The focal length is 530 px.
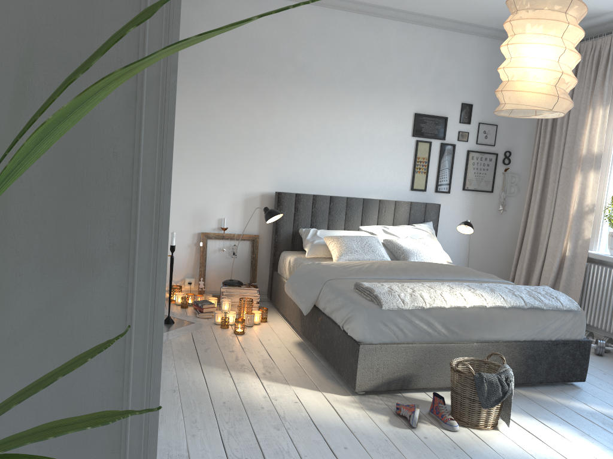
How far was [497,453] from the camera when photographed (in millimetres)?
2514

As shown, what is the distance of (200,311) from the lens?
171 inches

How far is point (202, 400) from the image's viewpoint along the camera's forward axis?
2806 millimetres

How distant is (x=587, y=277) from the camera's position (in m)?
4.81

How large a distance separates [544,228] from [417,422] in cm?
322

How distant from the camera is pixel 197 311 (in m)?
4.36

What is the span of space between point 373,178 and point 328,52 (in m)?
1.27

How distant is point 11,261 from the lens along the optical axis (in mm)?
985

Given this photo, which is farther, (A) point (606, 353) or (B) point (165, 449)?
(A) point (606, 353)

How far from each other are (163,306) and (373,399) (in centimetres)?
219

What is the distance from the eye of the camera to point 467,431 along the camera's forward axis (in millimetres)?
2724

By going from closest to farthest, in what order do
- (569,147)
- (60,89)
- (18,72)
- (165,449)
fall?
(60,89) → (18,72) → (165,449) → (569,147)

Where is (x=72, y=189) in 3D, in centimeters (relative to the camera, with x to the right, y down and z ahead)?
(-44, -9, 100)

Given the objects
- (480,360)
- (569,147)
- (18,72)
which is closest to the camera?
(18,72)

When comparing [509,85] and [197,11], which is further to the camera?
[197,11]

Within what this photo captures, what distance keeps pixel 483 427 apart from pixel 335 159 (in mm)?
2972

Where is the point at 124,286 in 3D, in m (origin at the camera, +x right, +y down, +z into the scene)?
(-0.36, 0.09, 1.05)

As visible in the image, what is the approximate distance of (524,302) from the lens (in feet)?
10.8

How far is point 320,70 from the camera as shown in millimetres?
4905

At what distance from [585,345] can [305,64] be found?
3247 millimetres

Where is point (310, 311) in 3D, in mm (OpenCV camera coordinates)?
(28, 517, 3813)

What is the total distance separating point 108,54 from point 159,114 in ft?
0.46

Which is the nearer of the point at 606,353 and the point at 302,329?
the point at 302,329
